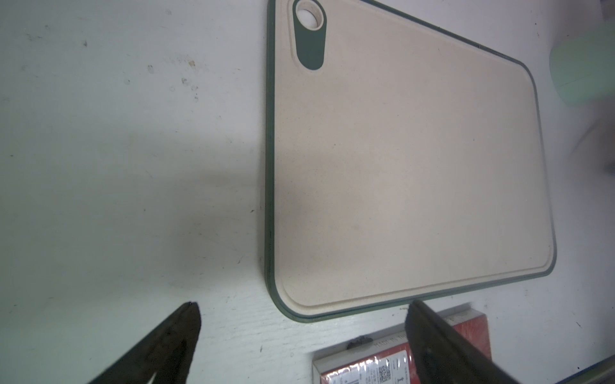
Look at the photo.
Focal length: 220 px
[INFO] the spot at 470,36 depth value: 28.3 cm
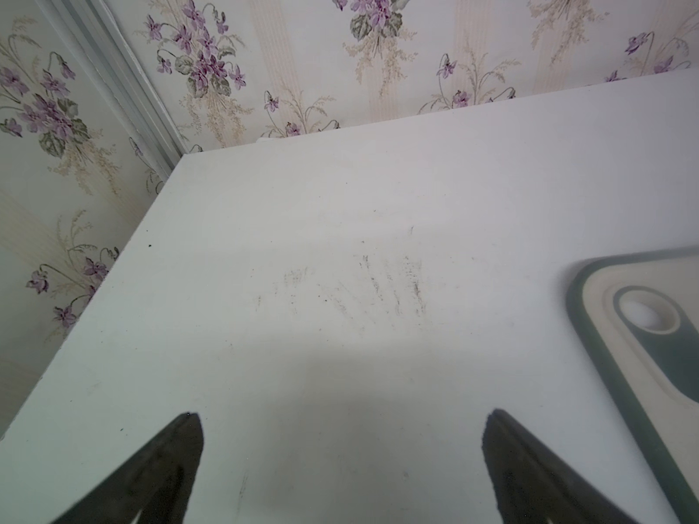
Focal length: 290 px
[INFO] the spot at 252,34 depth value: 35.2 cm
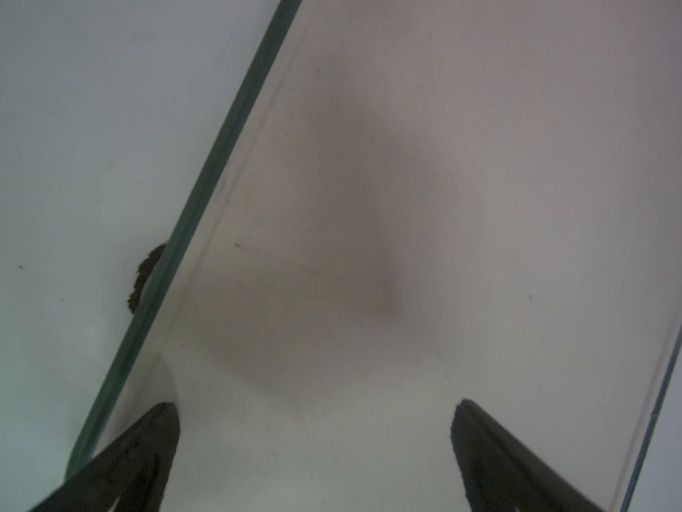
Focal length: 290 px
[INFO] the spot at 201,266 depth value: 10.5 cm
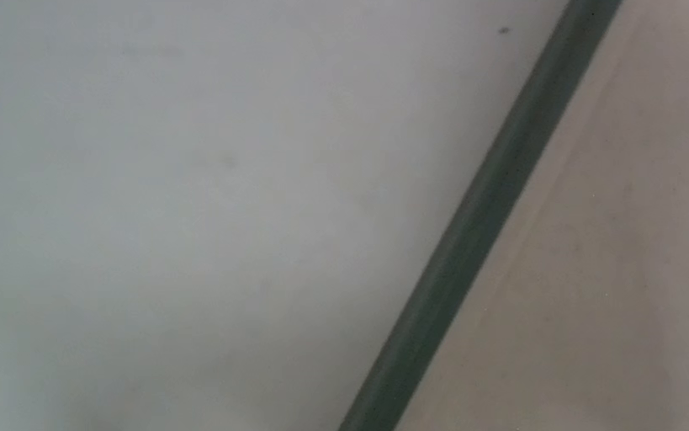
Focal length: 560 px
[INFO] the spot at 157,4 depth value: 9.5 cm
